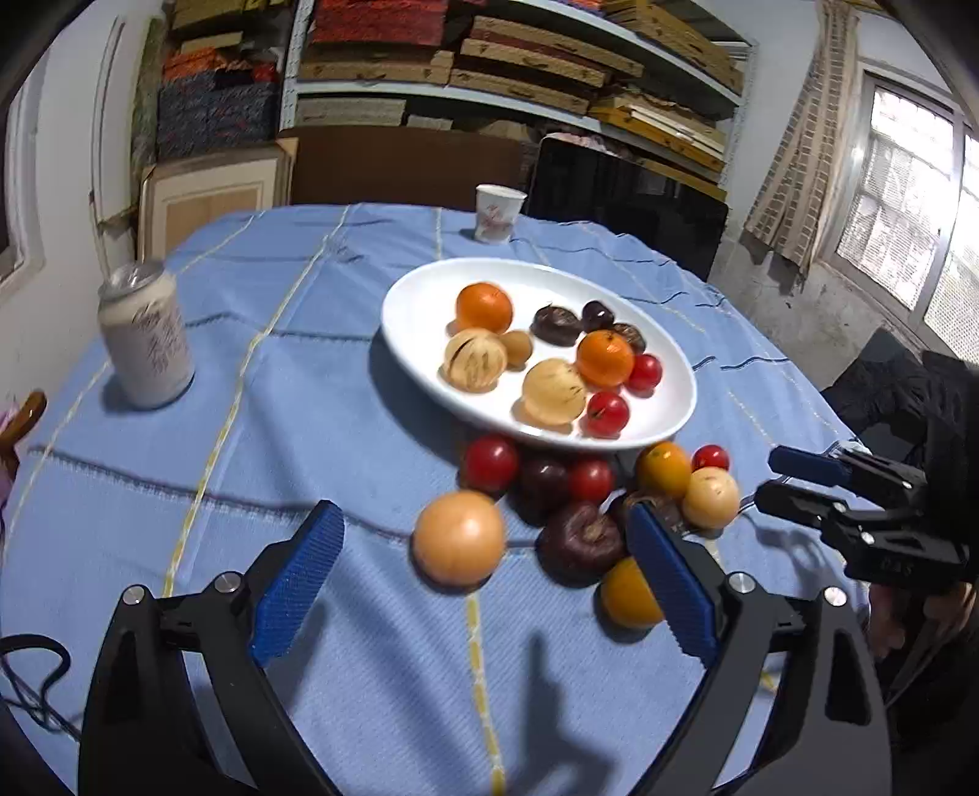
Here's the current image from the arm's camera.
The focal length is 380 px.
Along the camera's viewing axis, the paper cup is 49 cm out.
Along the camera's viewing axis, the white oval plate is 32 cm out.
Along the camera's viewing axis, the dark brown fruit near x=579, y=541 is 17 cm out.
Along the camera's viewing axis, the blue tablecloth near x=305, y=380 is 24 cm out.
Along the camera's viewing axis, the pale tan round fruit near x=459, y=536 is 15 cm out.
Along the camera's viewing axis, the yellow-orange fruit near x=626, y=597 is 14 cm out.
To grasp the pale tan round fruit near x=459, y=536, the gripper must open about 4 cm.
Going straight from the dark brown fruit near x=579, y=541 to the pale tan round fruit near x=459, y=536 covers 6 cm.
